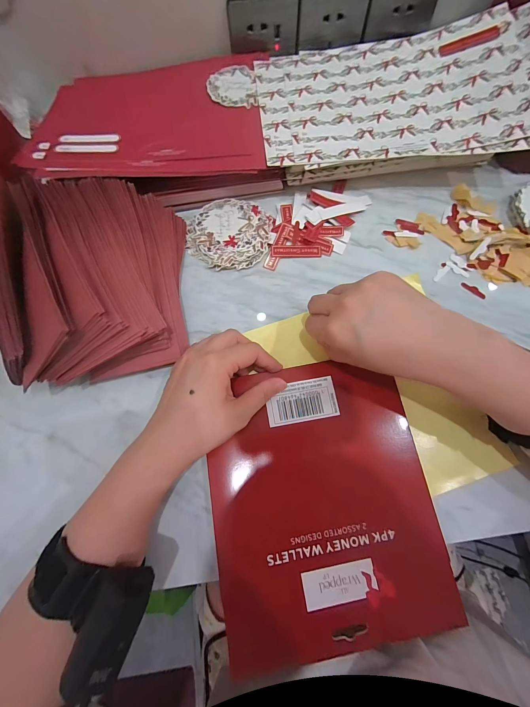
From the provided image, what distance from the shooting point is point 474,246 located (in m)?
0.32

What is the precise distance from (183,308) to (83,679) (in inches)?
11.46

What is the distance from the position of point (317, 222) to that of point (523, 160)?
0.889 feet

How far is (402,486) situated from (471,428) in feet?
0.31

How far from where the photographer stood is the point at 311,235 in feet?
1.09

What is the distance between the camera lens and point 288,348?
30.2cm

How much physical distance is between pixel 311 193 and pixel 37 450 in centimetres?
41.7

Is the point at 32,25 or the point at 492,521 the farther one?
the point at 32,25

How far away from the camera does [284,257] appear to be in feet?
1.09

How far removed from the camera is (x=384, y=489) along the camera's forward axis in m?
0.26

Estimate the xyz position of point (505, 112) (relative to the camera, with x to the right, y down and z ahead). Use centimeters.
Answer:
(26.1, -26.1, 30.2)

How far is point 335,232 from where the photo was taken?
1.096 ft

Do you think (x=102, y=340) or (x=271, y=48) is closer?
(x=102, y=340)

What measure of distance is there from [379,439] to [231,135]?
36.8 cm

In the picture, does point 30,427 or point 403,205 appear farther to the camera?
point 403,205

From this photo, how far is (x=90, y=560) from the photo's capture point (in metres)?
0.20

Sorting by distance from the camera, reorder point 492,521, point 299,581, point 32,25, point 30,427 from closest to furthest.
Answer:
point 299,581
point 492,521
point 30,427
point 32,25

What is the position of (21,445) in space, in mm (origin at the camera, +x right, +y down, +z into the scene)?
(-244, 92, 278)

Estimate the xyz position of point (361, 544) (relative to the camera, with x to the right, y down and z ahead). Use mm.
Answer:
(84, 166, 242)

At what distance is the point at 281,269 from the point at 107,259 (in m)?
0.18

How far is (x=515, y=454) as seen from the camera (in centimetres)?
26.3

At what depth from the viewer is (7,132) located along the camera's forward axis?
1.079ft

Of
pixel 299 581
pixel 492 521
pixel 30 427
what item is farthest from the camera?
pixel 30 427
